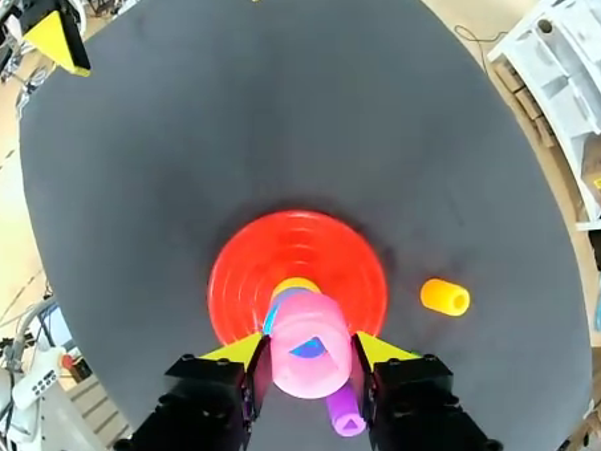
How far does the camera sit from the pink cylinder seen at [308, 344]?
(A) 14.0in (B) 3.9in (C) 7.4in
(B)
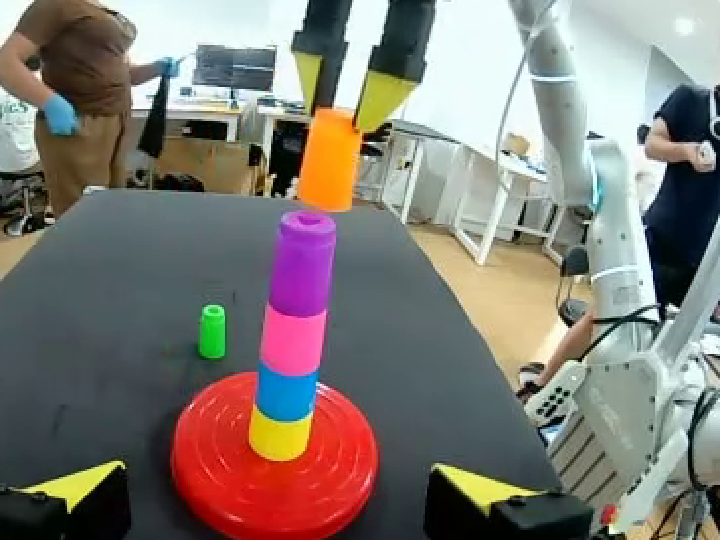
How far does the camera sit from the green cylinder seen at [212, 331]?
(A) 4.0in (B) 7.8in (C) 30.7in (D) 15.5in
(D)
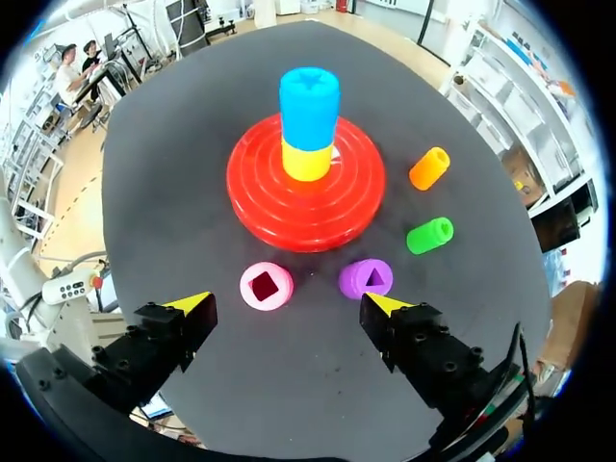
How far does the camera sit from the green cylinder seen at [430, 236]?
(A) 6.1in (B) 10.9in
(A)
